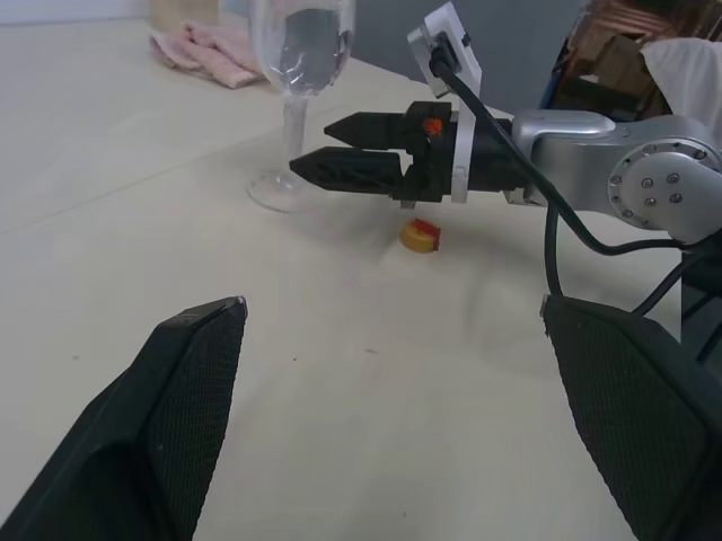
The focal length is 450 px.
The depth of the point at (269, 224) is 0.354 meters.
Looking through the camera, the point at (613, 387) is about 0.076 meters away.
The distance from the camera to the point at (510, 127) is 0.291 meters.
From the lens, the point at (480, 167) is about 0.287 meters away.
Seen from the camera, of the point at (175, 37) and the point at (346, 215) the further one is the point at (175, 37).
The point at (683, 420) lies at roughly 0.061 meters from the camera.
